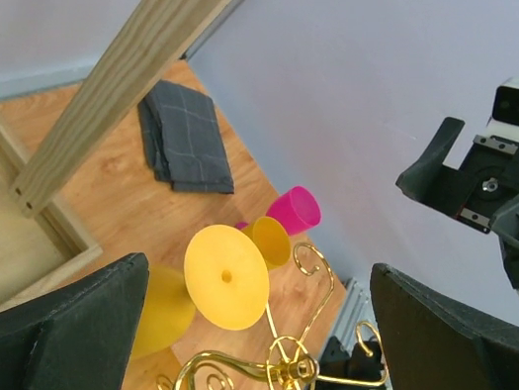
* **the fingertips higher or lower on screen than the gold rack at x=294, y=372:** Higher
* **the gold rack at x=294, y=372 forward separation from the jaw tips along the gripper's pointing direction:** 0.019 metres
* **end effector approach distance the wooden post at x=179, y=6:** 0.219 metres
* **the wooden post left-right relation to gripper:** Left
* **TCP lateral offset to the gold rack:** 0.029 metres right
